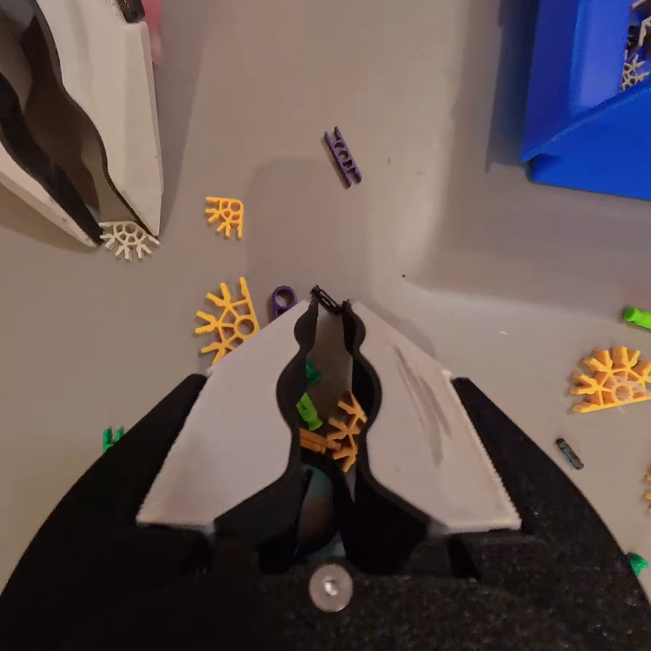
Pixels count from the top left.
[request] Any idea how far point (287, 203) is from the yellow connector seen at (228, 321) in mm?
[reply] Approximately 53mm.
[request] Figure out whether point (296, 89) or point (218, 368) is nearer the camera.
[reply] Point (218, 368) is nearer the lens.
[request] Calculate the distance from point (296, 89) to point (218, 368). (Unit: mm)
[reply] Best guess: 124mm.
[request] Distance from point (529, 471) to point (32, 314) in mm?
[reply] Somewhere around 174mm.
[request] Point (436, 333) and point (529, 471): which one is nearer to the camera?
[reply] Point (529, 471), it seems.
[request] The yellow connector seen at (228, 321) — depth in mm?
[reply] Roughly 151mm.
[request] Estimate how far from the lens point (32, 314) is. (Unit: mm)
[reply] 150mm from the camera.
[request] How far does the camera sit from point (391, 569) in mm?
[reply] It's roughly 145mm from the lens.
